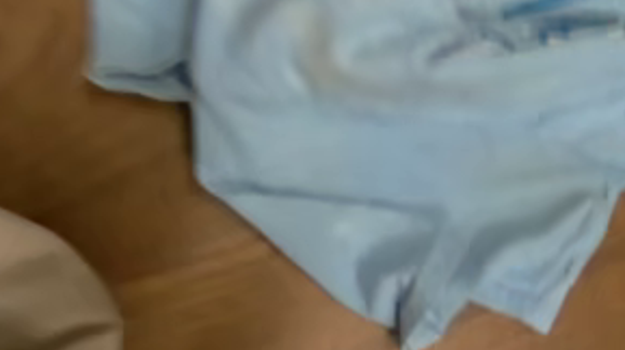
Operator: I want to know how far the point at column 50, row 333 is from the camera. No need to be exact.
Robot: Estimated at 26 centimetres.
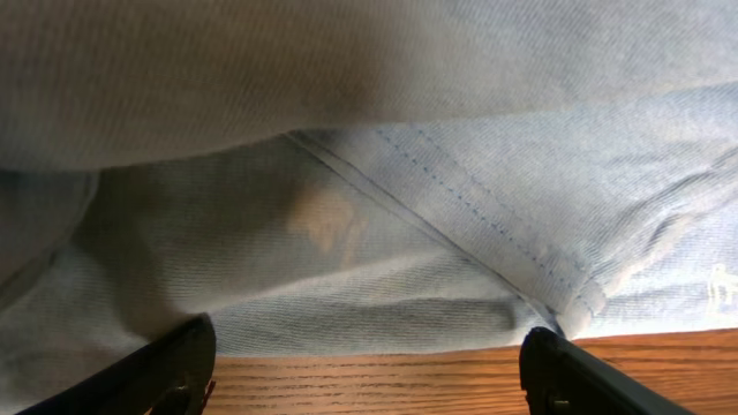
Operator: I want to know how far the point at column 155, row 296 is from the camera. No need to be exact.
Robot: Estimated at 9 centimetres.
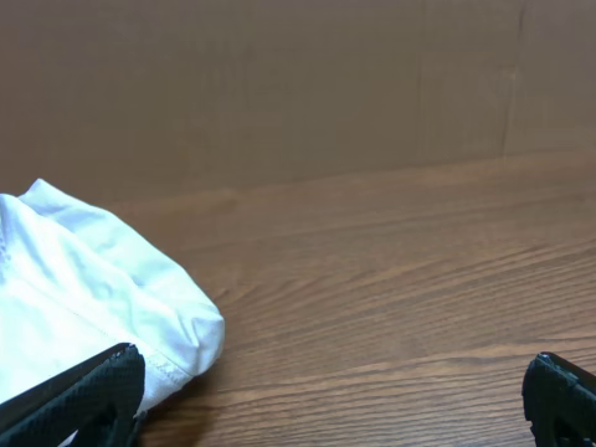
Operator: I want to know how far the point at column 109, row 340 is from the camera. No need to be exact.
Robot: Estimated at 23 centimetres.
